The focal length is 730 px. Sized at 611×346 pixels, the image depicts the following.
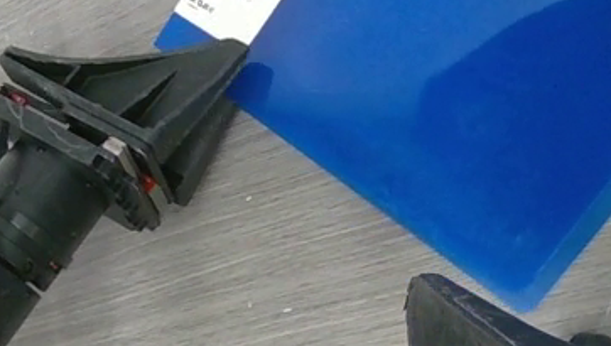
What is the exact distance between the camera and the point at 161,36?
1.375 feet

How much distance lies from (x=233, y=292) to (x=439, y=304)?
27.6 cm

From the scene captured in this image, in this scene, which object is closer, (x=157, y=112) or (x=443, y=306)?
(x=443, y=306)

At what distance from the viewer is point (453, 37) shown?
1.225 feet

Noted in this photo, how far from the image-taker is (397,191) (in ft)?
1.219

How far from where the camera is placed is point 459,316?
121 millimetres

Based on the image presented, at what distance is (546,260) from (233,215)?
16.0cm

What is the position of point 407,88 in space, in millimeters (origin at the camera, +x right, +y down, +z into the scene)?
(49, -42, 377)

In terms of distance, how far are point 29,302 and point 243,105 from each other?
0.157 m

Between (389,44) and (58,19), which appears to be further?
(58,19)

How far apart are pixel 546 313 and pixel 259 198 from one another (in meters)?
0.153

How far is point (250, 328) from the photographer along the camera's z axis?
39.1 cm

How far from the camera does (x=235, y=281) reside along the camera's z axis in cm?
39.8

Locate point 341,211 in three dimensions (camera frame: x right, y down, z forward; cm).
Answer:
(1.7, 2.0, 38.4)

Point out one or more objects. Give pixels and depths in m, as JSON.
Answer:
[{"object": "folder", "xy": [573, 12], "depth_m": 0.357}]

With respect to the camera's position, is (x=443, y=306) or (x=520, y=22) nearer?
(x=443, y=306)

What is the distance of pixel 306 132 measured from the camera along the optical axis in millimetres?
392

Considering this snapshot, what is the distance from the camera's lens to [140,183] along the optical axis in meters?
0.345
